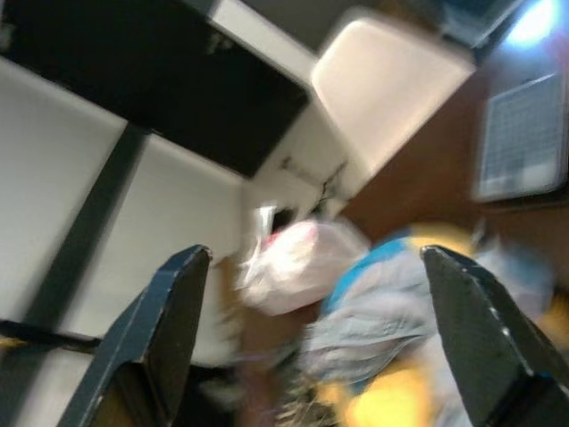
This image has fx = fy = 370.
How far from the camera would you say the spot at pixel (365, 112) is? It's about 101.9 cm away.
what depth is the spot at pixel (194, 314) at About 9.1 cm.
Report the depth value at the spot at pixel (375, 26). It's roughly 93.9 cm from the lens.
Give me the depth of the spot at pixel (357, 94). Looks like 101.1 cm.
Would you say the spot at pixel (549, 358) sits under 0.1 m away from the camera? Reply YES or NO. YES
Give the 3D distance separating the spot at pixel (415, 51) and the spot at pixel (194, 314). Straight line: 100.7 cm.
